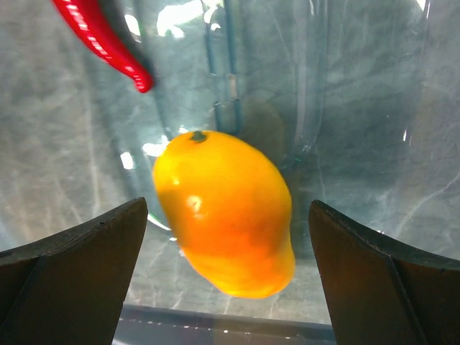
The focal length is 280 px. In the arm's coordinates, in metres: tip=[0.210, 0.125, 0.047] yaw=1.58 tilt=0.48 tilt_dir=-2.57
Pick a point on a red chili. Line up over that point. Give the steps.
Red chili: at (83, 16)
Going straight down, the gripper lands at: (225, 206)
Error right in the image: about -0.079 m
Error up in the image: about 0.091 m
Image right, in the arm's axes = (cos(yaw), sin(yaw)) = (cos(1.58), sin(1.58)) = (-0.009, 1.000)
Image up, in the arm's axes = (-sin(yaw), cos(yaw)) = (-1.000, -0.009)
Move = error right * image right + error up * image up = -0.079 * (-0.009, 1.000) + 0.091 * (-1.000, -0.009) = (-0.090, -0.080) m
New position = tip + move = (0.210, 0.125) + (-0.090, -0.080) = (0.120, 0.045) m
Length of the move = sqrt((-0.090)^2 + (-0.080)^2) = 0.120 m
Lined up before the move (within 0.02 m)? 0.120 >= 0.02, so no
